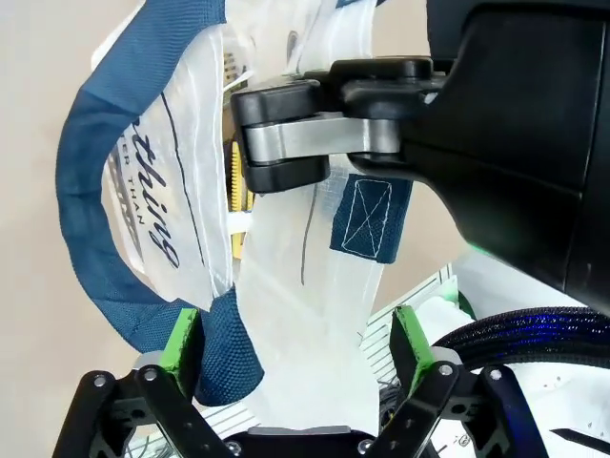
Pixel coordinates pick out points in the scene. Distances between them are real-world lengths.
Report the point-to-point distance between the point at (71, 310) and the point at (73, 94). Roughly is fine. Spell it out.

Twenty-four centimetres.

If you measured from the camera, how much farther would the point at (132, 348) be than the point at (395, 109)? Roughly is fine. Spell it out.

Twenty-eight centimetres.

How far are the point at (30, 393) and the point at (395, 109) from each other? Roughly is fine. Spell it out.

Forty-eight centimetres.

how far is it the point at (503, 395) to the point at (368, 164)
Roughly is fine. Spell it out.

Eight centimetres.

